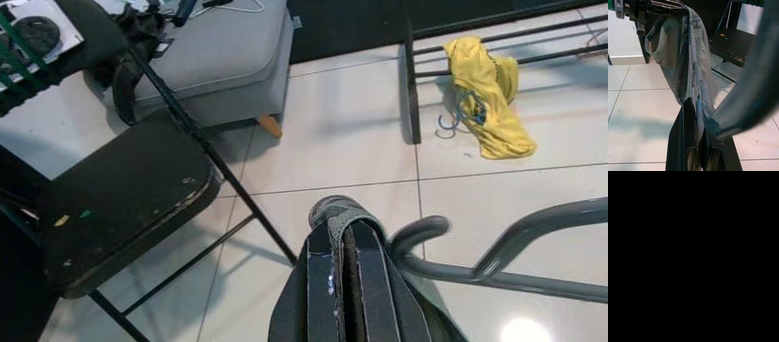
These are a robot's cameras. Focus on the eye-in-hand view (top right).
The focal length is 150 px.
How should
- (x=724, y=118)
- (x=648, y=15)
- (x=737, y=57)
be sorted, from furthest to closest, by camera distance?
(x=737, y=57) > (x=648, y=15) > (x=724, y=118)

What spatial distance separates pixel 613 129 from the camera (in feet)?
2.86

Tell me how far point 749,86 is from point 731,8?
1132 mm

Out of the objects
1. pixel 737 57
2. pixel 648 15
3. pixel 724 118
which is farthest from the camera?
pixel 737 57

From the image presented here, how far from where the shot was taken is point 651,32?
23.4cm

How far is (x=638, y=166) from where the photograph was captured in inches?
29.25

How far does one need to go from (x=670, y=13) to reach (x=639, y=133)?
0.79 m

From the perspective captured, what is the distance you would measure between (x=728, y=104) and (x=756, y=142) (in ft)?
2.92

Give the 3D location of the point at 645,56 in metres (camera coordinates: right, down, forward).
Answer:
(-0.408, -0.242, 1.219)

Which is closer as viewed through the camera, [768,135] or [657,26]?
[657,26]

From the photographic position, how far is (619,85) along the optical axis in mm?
1091

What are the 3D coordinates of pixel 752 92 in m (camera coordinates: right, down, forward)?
(0.023, 0.003, 0.059)

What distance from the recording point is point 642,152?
786 mm

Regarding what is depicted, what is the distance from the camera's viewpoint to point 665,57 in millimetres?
274

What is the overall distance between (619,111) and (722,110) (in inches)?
40.66

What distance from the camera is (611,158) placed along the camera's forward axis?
769 millimetres

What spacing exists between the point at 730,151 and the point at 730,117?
17mm

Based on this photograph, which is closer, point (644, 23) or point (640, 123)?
point (644, 23)

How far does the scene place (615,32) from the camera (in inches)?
41.46

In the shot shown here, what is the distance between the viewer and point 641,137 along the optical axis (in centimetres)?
83.8

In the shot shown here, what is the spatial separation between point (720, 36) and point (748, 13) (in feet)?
1.02

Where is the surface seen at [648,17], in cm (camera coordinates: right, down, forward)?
(-7.1, -10.6, 22.3)

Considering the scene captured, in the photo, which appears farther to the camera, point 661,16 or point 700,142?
point 661,16
